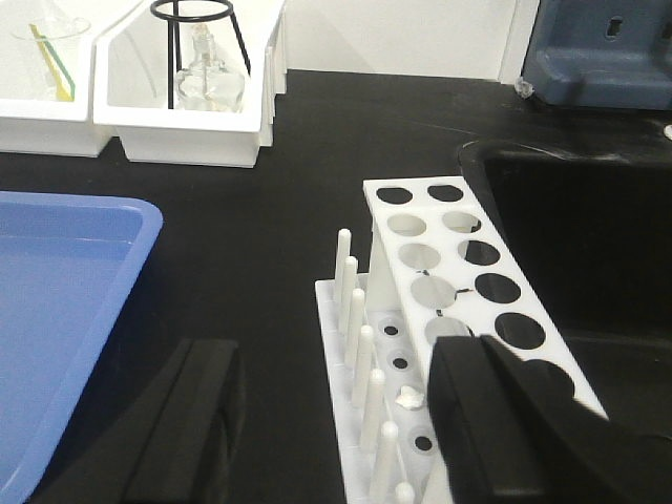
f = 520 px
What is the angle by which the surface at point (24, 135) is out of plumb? 9°
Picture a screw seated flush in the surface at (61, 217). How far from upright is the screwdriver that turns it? 70°
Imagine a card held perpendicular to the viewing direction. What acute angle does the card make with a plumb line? 41°
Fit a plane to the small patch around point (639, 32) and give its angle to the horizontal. 90°
